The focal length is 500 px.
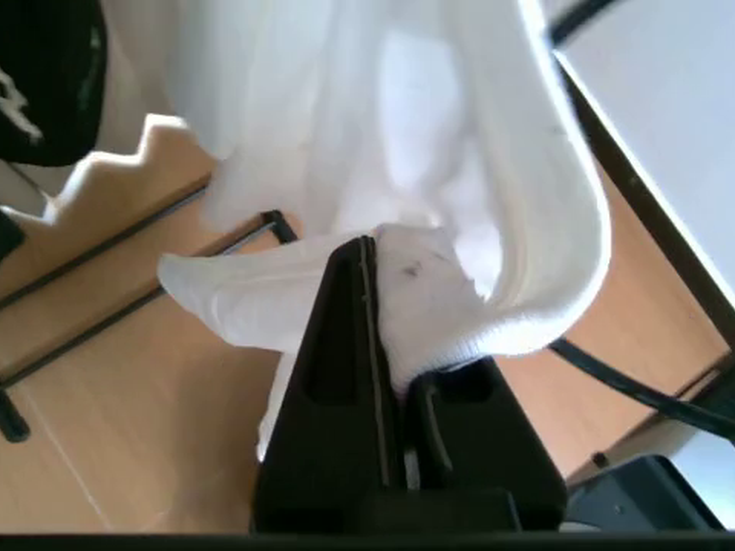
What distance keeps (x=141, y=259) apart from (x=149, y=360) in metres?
0.250

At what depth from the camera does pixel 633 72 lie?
139.2 cm

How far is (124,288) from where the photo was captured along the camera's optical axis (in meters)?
1.193

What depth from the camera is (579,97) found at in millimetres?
1565

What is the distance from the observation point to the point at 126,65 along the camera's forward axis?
3.296 ft

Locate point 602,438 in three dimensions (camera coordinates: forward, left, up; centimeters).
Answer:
(138.3, -62.9, -43.8)

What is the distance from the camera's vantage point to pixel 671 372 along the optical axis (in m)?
1.487

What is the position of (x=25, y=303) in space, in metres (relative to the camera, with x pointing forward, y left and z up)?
(1.136, 0.806, -0.066)

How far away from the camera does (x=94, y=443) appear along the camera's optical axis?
43.82 inches

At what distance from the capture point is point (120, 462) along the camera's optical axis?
43.97 inches

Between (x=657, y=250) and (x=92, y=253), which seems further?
(x=657, y=250)

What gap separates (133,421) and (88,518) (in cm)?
22.3

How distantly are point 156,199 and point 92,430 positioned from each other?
0.576 meters

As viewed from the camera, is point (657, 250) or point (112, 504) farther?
point (657, 250)

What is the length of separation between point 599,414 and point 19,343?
4.850 ft

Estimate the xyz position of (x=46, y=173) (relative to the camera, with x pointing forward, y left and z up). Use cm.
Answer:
(109.2, 72.5, 23.1)

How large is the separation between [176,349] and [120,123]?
0.542 m

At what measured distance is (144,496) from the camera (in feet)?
3.654

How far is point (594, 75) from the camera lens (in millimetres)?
1489

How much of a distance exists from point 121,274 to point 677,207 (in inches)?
61.64
